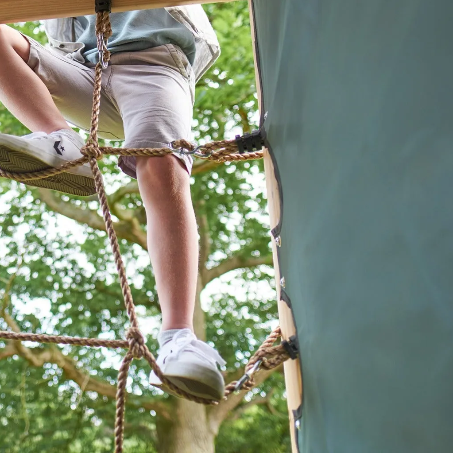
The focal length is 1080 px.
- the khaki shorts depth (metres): 2.24
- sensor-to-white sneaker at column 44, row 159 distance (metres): 2.05
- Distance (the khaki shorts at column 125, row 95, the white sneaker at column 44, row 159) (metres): 0.29
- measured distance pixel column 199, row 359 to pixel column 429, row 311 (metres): 0.65
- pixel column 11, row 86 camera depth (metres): 2.26
